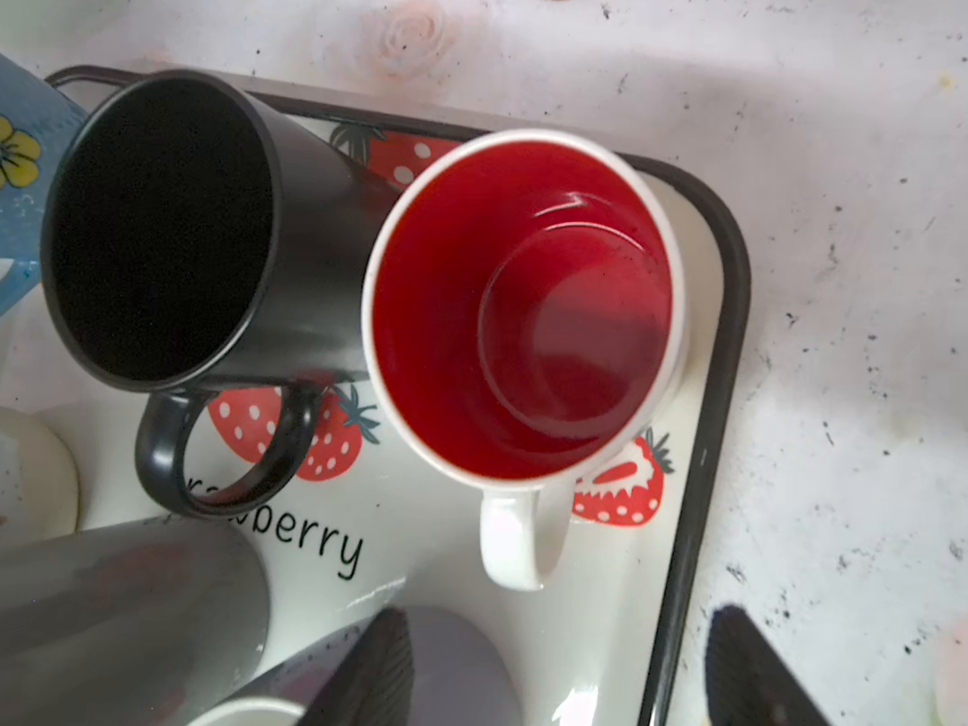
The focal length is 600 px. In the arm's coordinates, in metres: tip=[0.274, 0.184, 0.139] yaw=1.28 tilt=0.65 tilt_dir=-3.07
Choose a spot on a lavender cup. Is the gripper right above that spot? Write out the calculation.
Lavender cup: at (459, 697)
Spot straight below the gripper: (643, 496)
Offset right in the picture ≈ -0.053 m
Offset up in the picture ≈ -0.052 m
Picture right, in the arm's axes = (cos(yaw), sin(yaw)) = (cos(1.28), sin(1.28)) = (0.287, 0.958)
Picture up, in the arm's axes = (-sin(yaw), cos(yaw)) = (-0.958, 0.287)
Move = offset right × picture right + offset up × picture up = -0.053 × (0.287, 0.958) + (-0.052) × (-0.958, 0.287) = (0.035, -0.066) m
New position = tip + move = (0.274, 0.184) + (0.035, -0.066) = (0.309, 0.118) m
Distance to move = √(0.035² + (-0.066)²) = 0.075 m
Lined up (within 0.02 m)? 0.075 ≥ 0.02, so no
